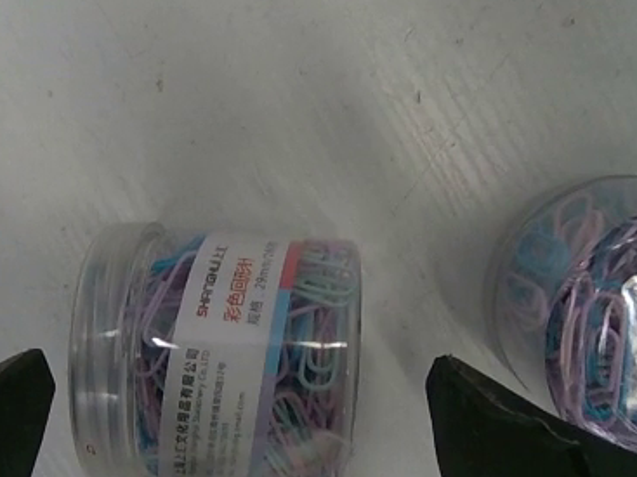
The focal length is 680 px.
Camera distance of pixel (282, 226)? Answer in inches.
Answer:
Approx. 7.0 in
Looking at this photo, what's the depth of pixel (337, 226)? Answer in inches.
Answer:
Approx. 7.0 in
depth from camera for pixel (264, 465)
Answer in inches.
Answer:
Approx. 5.1 in
Checking: how far is pixel (229, 311) from my camera right now? Answer in inches.
Answer:
Approx. 5.0 in
Estimate depth: pixel (40, 122). Answer in inches.
Answer:
Approx. 6.8 in
